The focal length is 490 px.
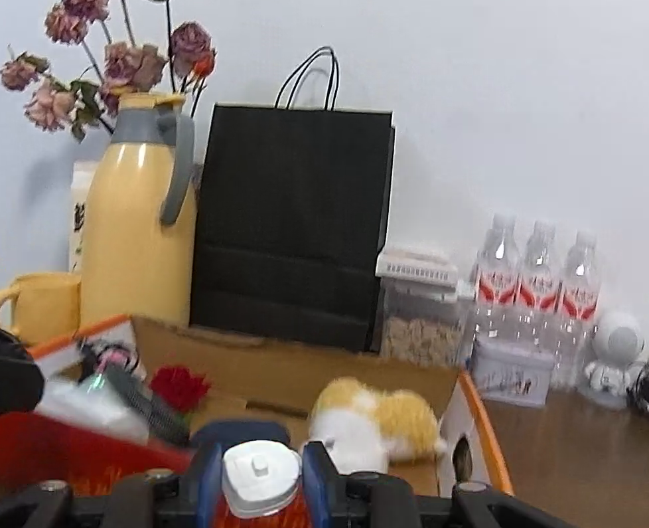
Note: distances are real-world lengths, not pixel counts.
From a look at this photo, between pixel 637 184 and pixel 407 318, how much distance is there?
1.400ft

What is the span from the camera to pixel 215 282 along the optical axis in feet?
2.166

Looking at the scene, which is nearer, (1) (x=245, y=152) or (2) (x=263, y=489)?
(2) (x=263, y=489)

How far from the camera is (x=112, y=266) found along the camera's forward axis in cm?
52.4

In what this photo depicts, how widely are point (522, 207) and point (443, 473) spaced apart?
18.02 inches

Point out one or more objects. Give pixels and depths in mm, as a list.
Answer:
- red flower (180,384): 399 mm
- box (480,409): 327 mm
- brush (154,405): 321 mm
- wooden table (626,488): 364 mm

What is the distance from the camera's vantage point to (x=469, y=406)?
35.5 cm

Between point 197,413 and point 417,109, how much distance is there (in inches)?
20.68

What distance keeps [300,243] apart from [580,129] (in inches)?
17.91

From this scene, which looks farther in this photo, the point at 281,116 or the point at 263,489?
the point at 281,116

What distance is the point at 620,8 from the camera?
611 millimetres

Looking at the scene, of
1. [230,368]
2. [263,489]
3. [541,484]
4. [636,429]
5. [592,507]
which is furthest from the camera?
[636,429]

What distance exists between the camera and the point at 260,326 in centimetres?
64.6

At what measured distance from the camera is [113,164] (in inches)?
20.84

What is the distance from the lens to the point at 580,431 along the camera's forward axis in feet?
1.633

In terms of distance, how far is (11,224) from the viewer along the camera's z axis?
86.2cm

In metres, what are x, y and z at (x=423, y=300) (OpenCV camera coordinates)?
(0.120, 0.042, 0.590)

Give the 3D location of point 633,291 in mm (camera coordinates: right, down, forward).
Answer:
(476, 23, 650)
